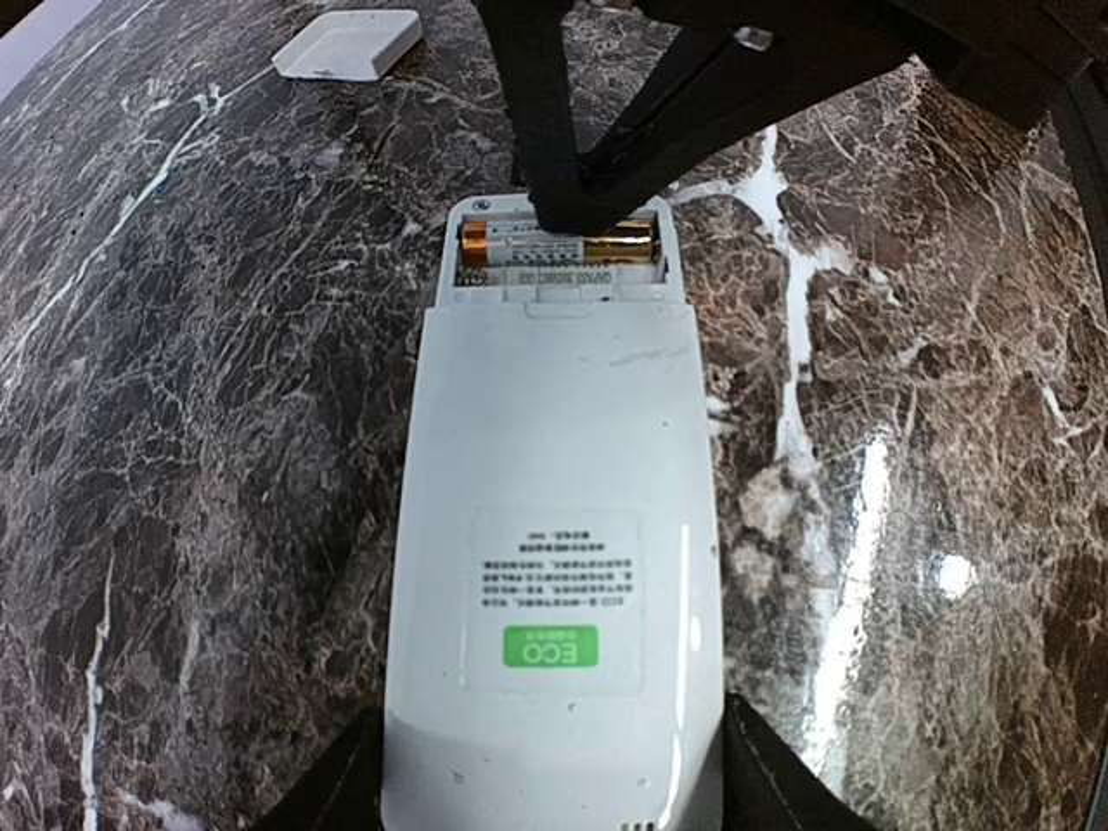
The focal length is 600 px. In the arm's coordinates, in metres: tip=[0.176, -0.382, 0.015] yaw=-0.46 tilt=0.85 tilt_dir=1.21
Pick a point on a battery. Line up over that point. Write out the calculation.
Battery: at (509, 241)
Where the gripper would land: (553, 732)
Error right in the picture: about -0.006 m
Error up in the picture: about 0.100 m
Picture right, in the arm's axes = (cos(yaw), sin(yaw)) = (cos(-0.46), sin(-0.46)) = (0.896, -0.444)
Picture up, in the arm's axes = (-sin(yaw), cos(yaw)) = (0.444, 0.896)
Move = error right * picture right + error up * picture up = -0.006 * (0.896, -0.444) + 0.100 * (0.444, 0.896) = (0.039, 0.092) m
Goal = tip + move = (0.176, -0.382) + (0.039, 0.092) = (0.215, -0.290) m
Length of the move = sqrt(0.039^2 + 0.092^2) = 0.100 m
Lined up before moving (within 0.02 m)? 0.100 >= 0.02, so no
